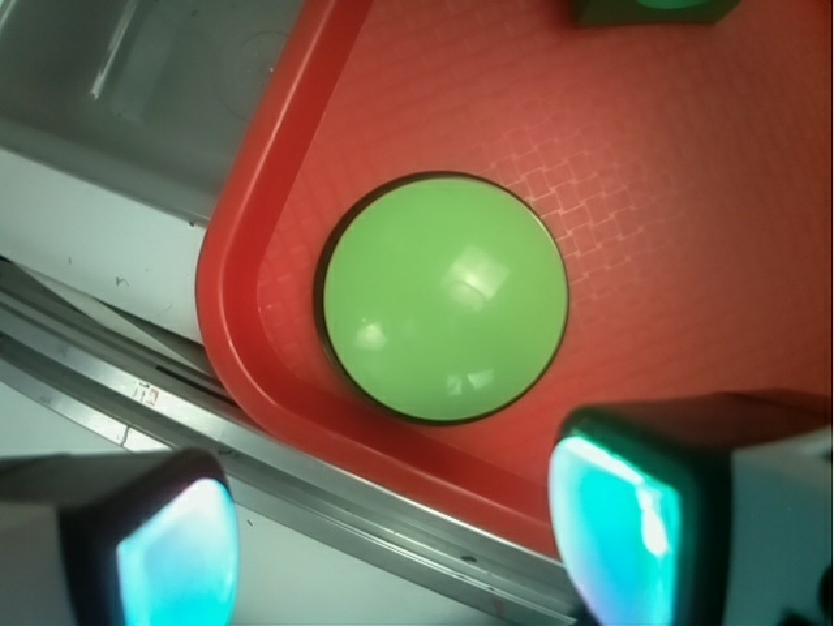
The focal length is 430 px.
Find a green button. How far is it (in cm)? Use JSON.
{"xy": [441, 294], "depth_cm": 12.1}
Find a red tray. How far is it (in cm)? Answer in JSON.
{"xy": [667, 149], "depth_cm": 14.9}
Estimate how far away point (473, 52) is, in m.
0.152
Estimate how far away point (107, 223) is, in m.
0.165
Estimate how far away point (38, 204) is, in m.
0.166
